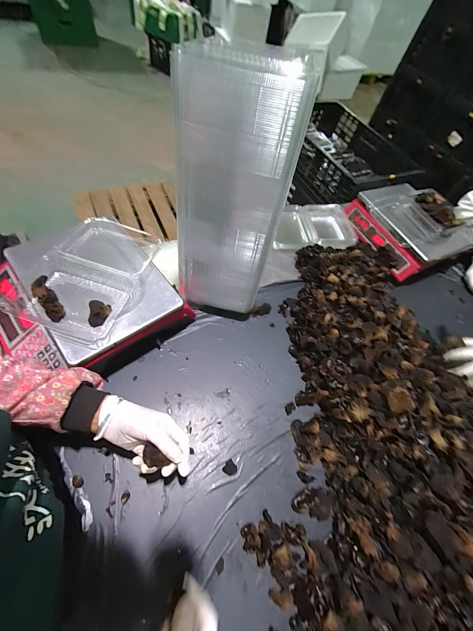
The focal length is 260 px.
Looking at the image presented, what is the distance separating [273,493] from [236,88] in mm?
614

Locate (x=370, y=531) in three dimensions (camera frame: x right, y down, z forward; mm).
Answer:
(213, 343, 419)

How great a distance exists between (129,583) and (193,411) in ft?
0.821

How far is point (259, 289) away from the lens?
2.252 feet

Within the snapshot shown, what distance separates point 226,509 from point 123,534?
161mm

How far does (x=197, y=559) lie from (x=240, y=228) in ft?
1.714

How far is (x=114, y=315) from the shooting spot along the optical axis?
0.481 m

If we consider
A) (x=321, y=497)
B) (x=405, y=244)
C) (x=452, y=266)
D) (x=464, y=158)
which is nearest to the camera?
(x=321, y=497)

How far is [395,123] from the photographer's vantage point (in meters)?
1.602

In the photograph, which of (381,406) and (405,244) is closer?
(381,406)

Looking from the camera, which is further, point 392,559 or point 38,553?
point 392,559

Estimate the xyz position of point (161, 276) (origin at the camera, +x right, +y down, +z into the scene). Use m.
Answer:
(-0.156, -0.079, 0.545)

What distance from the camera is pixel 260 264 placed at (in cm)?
50.1

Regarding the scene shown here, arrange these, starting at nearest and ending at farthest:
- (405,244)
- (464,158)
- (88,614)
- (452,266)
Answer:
(88,614), (405,244), (452,266), (464,158)

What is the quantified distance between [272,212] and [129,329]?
0.315 meters

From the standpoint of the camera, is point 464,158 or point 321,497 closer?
point 321,497

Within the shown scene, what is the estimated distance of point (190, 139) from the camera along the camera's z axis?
0.350 m

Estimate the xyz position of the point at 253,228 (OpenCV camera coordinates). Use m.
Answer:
(0.027, -0.142, 0.433)

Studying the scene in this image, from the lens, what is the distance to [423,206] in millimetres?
749

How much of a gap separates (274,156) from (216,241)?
0.175 m

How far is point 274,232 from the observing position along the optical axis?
1.440 ft

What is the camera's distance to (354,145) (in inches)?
49.12

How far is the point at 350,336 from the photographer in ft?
1.893
